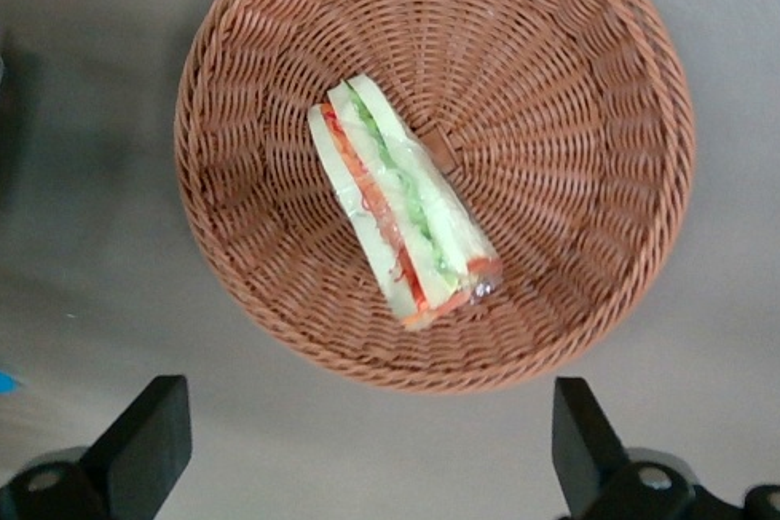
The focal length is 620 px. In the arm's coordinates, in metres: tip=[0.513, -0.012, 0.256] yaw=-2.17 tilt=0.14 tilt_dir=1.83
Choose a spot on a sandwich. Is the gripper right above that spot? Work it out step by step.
Sandwich: pixel (434, 262)
Where the gripper would land: (423, 208)
Offset right in the image ≈ 0.007 m
Offset up in the image ≈ -0.022 m
Image right, in the arm's axes = (cos(yaw), sin(yaw)) = (cos(-2.17), sin(-2.17)) = (-0.564, -0.826)
Image up, in the arm's axes = (-sin(yaw), cos(yaw)) = (0.826, -0.564)
Move = offset right · image right + offset up · image up = 0.007 · (-0.564, -0.826) + (-0.022) · (0.826, -0.564) = (-0.022, 0.007) m
New position = tip + move = (0.513, -0.012) + (-0.022, 0.007) = (0.491, -0.005) m
Distance to move = √((-0.022)² + 0.007²) = 0.023 m
Lined up (within 0.02 m)? 0.023 ≥ 0.02, so no
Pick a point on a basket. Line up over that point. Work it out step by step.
Basket: pixel (511, 42)
Where the gripper would land: (423, 208)
Offset right in the image ≈ 0.047 m
Offset up in the image ≈ 0.078 m
Image right, in the arm's axes = (cos(yaw), sin(yaw)) = (cos(-2.17), sin(-2.17)) = (-0.564, -0.826)
Image up, in the arm's axes = (-sin(yaw), cos(yaw)) = (0.826, -0.564)
Move = offset right · image right + offset up · image up = 0.047 · (-0.564, -0.826) + 0.078 · (0.826, -0.564) = (0.038, -0.083) m
New position = tip + move = (0.513, -0.012) + (0.038, -0.083) = (0.551, -0.095) m
Distance to move = √(0.038² + (-0.083)²) = 0.091 m
Lined up before moving (within 0.02 m)? 0.091 ≥ 0.02, so no
